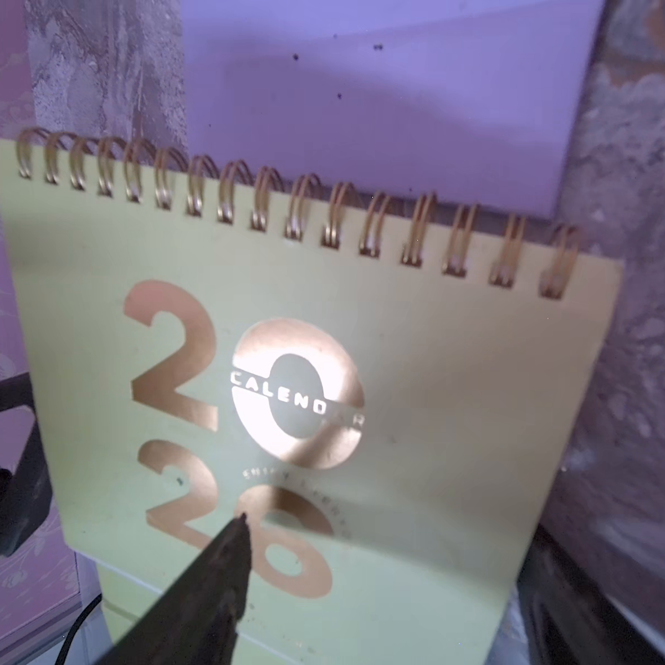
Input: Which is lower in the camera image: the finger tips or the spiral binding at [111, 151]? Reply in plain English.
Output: The finger tips are lower in the camera image.
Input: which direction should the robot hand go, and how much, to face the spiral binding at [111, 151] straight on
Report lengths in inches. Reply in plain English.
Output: 3 inches to the left and 3 inches up to line up with the spiral binding at [111, 151].
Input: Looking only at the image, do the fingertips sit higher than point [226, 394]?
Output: No.
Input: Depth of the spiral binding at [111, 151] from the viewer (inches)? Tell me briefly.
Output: About 4 inches.
